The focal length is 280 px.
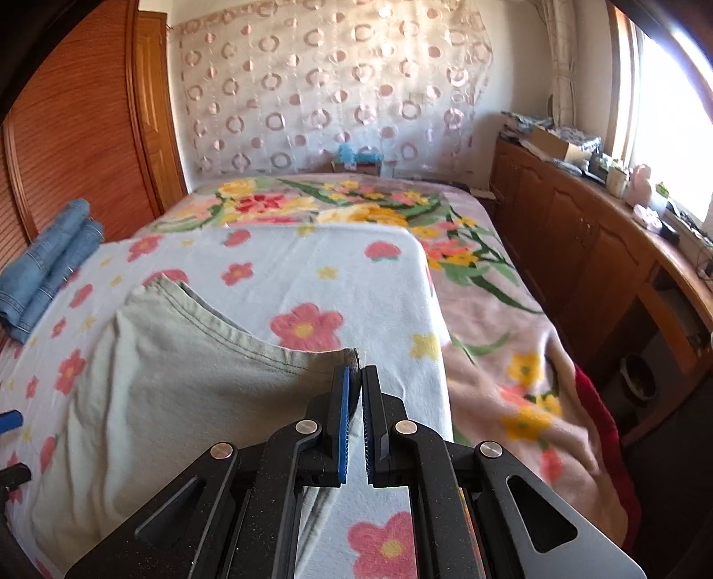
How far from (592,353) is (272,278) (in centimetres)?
126.7

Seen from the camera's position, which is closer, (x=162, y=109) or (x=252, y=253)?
(x=252, y=253)

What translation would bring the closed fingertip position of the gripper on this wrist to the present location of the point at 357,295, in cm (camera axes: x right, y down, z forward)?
(0.1, -4.6, 7.9)

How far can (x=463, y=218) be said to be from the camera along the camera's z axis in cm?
97.7

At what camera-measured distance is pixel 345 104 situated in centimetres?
150.8

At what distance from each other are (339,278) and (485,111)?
1.98m

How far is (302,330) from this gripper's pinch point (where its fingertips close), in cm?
6.6

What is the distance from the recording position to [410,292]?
21.0 cm

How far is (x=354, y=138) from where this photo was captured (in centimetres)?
167.1

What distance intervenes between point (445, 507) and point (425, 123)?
1999mm

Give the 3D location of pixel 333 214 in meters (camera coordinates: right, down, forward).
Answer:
(-0.074, -0.329, 0.950)

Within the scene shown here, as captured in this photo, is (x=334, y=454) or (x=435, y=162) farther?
(x=435, y=162)

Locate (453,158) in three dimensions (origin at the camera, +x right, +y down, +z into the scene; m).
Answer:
(0.685, -1.034, 1.664)

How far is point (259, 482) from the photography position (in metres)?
0.06

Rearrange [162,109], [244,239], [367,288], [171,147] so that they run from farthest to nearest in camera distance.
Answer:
1. [171,147]
2. [162,109]
3. [244,239]
4. [367,288]

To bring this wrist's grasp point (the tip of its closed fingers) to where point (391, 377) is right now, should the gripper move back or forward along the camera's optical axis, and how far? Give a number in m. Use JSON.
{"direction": "forward", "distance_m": 0.027}

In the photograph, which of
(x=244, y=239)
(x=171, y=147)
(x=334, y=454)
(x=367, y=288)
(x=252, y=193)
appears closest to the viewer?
(x=334, y=454)

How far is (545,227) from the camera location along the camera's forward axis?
117.0 centimetres

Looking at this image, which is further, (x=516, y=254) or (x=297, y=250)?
(x=516, y=254)

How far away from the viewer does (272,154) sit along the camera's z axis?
1747 millimetres

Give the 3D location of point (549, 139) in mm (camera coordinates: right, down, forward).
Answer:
(1063, -921, 1047)

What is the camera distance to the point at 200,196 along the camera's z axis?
1.11m

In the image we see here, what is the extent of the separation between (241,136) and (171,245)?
1.89 meters

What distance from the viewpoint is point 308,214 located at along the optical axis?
95.2 cm

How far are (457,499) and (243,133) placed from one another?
219.8 centimetres

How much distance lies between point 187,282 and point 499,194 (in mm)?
1942

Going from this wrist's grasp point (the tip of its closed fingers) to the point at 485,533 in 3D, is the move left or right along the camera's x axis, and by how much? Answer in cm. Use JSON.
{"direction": "right", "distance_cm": 3.2}
